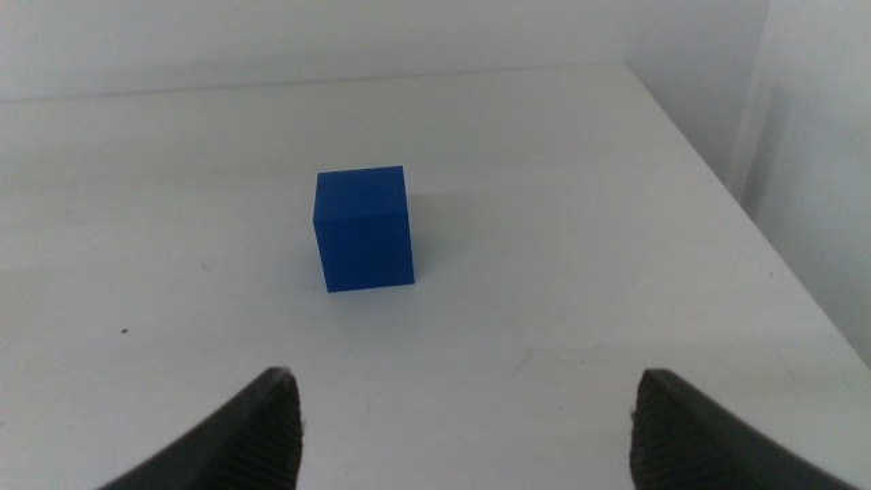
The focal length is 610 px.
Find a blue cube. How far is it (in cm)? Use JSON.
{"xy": [361, 206], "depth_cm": 33.2}
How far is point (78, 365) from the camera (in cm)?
31.9
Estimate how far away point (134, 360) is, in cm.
32.0
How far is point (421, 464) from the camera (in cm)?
26.1
